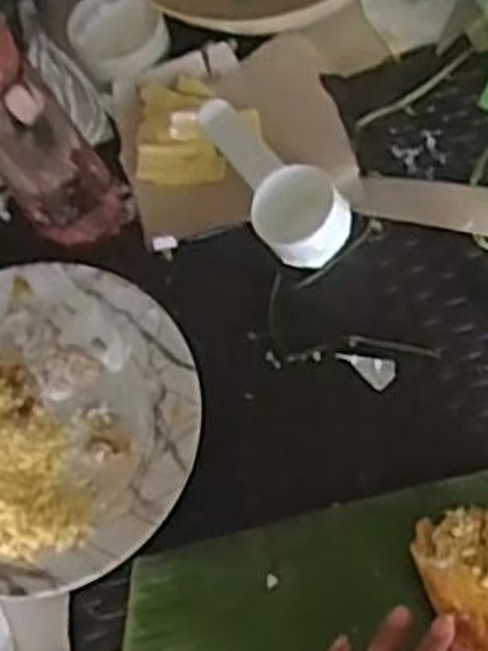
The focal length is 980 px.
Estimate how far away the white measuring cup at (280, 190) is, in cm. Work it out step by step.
Opposite edges: (201, 106), (337, 253)
Real span ~ 14.0 cm
Apparent span = sqrt((337 - 201)**2 + (253 - 106)**2) = 200 px
Depth = focal length * real span / apparent span = 980 * 14.0 / 200 = 68.6 cm
